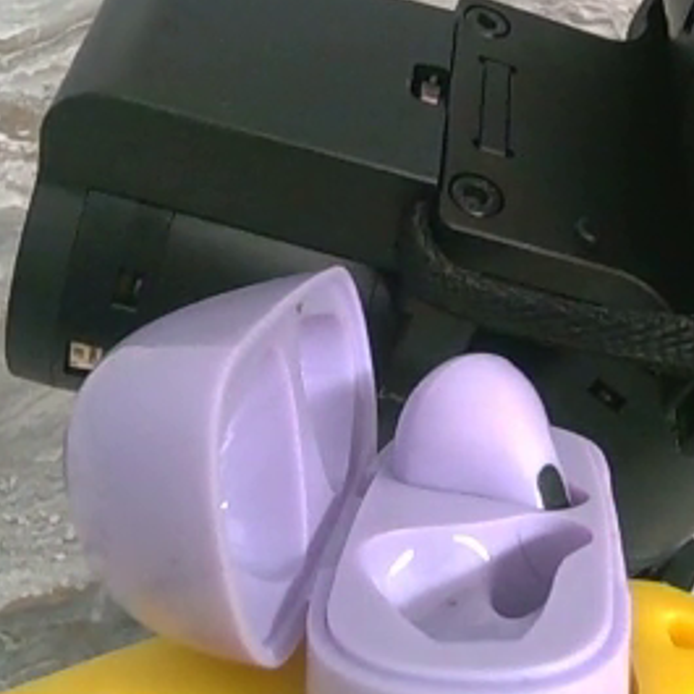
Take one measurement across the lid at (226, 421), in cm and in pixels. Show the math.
Real span ≈ 2.7 cm
Opposite edges: (144, 624), (286, 277)
Apparent span = √((286 − 144)² + (624 − 277)²) = 375 px
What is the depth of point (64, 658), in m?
0.299
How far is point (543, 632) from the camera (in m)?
0.061
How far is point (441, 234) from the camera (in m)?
0.127
